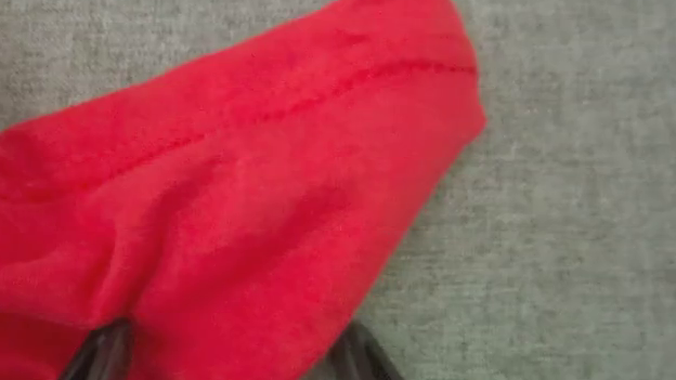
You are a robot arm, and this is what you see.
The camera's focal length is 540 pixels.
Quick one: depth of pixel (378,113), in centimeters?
Approx. 10.2 cm.
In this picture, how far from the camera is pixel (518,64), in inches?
Approx. 4.7 in.
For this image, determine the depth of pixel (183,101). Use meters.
Approx. 0.101 m.
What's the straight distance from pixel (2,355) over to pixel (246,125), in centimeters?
Approx. 6.1 cm.
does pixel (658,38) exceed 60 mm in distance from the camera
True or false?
True.
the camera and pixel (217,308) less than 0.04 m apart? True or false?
False.
